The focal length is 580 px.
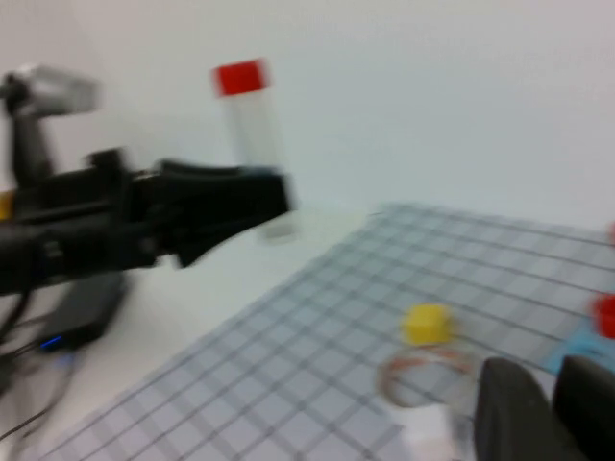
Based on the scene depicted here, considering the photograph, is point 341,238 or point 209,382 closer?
point 209,382

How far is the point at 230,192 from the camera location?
0.32 meters

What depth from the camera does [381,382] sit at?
535mm

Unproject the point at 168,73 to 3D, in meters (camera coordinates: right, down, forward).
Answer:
(-0.246, -0.309, 1.097)

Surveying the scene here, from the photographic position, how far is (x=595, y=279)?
1.853 feet

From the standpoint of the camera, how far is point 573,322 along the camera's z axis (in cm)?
52.5

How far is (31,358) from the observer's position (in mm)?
802

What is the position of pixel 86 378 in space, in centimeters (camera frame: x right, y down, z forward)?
(-25.9, 17.2, 71.2)

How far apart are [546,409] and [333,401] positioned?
461 millimetres

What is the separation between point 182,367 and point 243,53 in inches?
20.03

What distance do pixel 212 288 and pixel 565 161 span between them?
18.55 inches

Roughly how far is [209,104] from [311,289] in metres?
0.49

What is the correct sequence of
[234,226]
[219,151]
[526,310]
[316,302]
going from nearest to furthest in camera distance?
[234,226] < [526,310] < [316,302] < [219,151]

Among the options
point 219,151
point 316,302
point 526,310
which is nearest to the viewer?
point 526,310

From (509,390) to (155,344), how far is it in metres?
0.68

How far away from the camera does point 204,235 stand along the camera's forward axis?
335mm

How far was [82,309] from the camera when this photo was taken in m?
0.84

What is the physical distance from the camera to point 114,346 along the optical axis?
2.492ft

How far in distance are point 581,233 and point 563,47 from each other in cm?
20.0

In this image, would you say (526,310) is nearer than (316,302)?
Yes

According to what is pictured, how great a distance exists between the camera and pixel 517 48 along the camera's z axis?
1.993ft

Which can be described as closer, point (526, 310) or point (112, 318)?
point (526, 310)

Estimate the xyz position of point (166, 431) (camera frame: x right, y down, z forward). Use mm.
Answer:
(-131, 192, 578)
